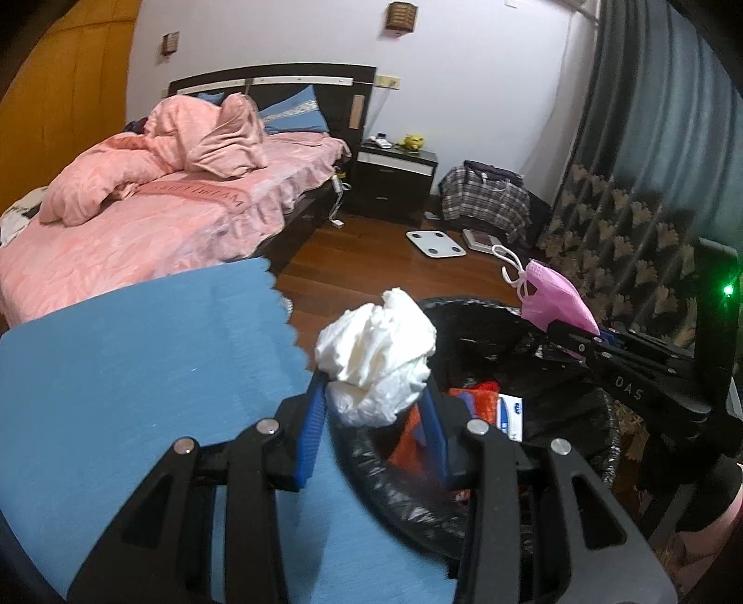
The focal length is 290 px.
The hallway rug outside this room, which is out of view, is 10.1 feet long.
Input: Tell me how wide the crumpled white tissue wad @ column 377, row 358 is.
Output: roughly 4.9 centimeters
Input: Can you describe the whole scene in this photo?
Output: This is a bedroom with a wooden floor, a bed with pink bedding, a dark nightstand and long patterned curtains. In the foreground there is a blue-covered surface beside a bin with a black liner. Black gripper jaws reach in from the bottom, and another gripper device is visible on the right.
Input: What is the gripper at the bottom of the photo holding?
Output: It is holding a crumpled white wad that looks like tissue or thin plastic.
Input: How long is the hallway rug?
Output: 10.1 feet
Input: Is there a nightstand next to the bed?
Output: Yes, a dark nightstand stands next to the bed.
